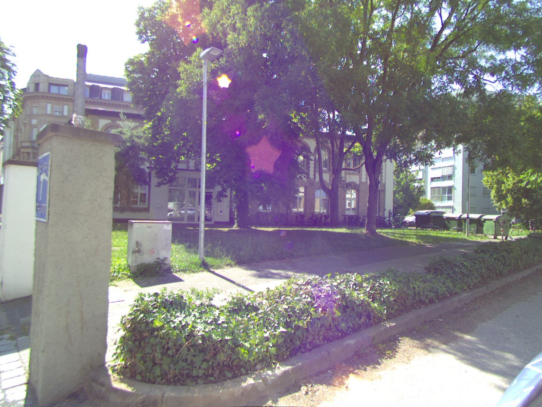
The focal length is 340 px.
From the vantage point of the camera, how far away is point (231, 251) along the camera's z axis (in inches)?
352

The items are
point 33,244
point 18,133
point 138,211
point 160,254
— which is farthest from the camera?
point 18,133

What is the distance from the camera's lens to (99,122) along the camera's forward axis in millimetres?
24259

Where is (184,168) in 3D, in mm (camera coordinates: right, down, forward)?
(-6723, -2598, 25837)

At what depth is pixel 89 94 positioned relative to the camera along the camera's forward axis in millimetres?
2775

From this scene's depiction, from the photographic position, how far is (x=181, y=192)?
84.5 ft

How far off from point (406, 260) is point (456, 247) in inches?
182

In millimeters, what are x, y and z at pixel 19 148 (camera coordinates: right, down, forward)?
(-34986, -7316, 46319)

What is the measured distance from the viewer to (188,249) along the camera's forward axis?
362 inches

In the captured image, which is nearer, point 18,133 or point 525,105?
point 525,105

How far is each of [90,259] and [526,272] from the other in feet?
33.0

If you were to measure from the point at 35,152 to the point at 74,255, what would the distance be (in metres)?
49.2

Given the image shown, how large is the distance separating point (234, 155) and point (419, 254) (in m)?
7.47

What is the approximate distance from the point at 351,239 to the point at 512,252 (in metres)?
5.82

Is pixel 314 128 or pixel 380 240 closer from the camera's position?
pixel 314 128

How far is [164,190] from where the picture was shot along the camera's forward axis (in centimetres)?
2350

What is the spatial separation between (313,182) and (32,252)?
23.0 metres

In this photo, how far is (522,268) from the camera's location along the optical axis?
8381 mm

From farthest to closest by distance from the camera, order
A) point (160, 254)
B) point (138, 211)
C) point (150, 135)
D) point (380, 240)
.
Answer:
point (138, 211)
point (150, 135)
point (380, 240)
point (160, 254)

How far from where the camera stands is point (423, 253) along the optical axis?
10.5 m

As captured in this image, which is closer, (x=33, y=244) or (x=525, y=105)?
(x=33, y=244)

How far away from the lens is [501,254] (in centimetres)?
778

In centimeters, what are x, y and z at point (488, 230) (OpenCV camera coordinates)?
(1354, 158, 2116)
